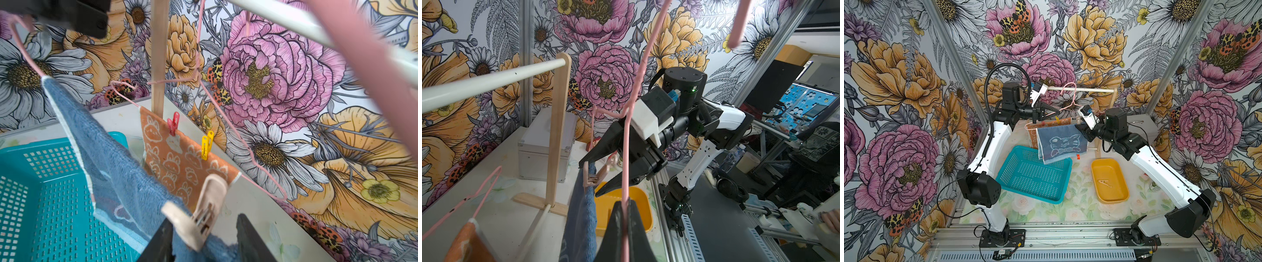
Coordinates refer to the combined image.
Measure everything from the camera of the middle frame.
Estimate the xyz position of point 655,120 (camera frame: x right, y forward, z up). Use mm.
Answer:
(29, 147, 6)

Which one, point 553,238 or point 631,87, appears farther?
point 631,87

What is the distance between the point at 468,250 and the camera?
0.696 ft

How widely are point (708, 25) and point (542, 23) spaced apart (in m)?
0.69

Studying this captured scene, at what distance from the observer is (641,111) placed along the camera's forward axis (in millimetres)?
152

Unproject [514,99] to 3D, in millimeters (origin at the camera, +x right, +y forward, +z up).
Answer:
(-513, 669, 117)

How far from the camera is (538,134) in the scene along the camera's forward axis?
1.696 ft

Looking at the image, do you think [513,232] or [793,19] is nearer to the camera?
[513,232]

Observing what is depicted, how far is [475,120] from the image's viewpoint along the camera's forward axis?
49.1 cm

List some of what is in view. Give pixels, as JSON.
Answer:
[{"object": "pink hanger wire", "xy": [626, 147]}]

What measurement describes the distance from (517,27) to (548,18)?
4.78 inches

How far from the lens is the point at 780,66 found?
70.9 centimetres

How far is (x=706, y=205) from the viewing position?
742 mm

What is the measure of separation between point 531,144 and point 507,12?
43.4cm

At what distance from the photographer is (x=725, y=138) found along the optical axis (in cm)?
46.0

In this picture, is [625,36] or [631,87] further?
[631,87]

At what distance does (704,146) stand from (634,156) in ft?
1.28

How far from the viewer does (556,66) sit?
24.7cm
